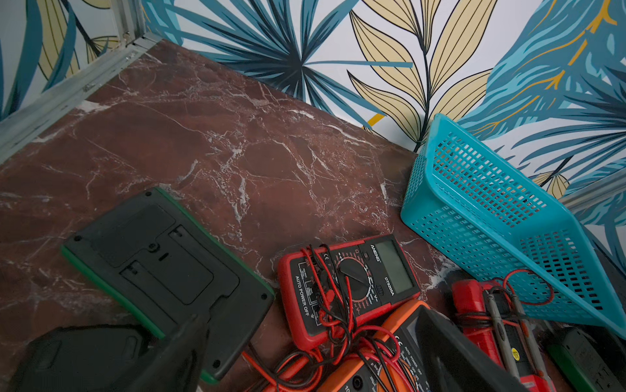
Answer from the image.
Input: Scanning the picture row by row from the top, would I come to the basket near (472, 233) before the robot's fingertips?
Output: yes
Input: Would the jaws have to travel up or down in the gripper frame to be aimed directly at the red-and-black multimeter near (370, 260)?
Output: down
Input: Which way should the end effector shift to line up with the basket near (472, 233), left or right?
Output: right
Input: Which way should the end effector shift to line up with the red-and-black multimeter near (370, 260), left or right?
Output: right
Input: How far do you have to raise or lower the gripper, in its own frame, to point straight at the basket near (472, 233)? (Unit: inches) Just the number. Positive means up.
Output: -4.0
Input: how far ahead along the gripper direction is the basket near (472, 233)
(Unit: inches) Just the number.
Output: 7.8
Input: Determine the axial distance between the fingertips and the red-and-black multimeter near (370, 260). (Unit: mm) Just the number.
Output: 155
